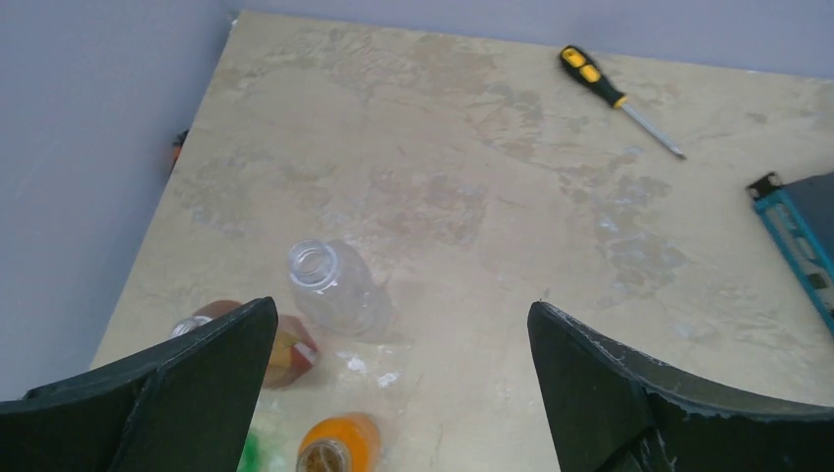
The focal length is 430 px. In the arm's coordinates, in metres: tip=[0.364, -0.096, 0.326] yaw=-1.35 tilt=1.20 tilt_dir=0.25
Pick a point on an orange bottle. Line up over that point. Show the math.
Orange bottle: pixel (339, 444)
Where the gripper would land: (430, 367)
Offset right in the image ≈ -0.067 m
Offset up in the image ≈ -0.065 m
Image right, in the arm's axes = (cos(yaw), sin(yaw)) = (cos(-1.35), sin(-1.35)) = (0.219, -0.976)
Image up, in the arm's axes = (-sin(yaw), cos(yaw)) = (0.976, 0.219)
Move = offset right × image right + offset up × image up = -0.067 × (0.219, -0.976) + (-0.065) × (0.976, 0.219) = (-0.078, 0.051) m
Goal = tip + move = (0.364, -0.096) + (-0.078, 0.051) = (0.286, -0.045) m
Length of the move = √((-0.078)² + 0.051²) = 0.093 m
Lined up before moving (within 0.02 m)? 0.093 ≥ 0.02, so no
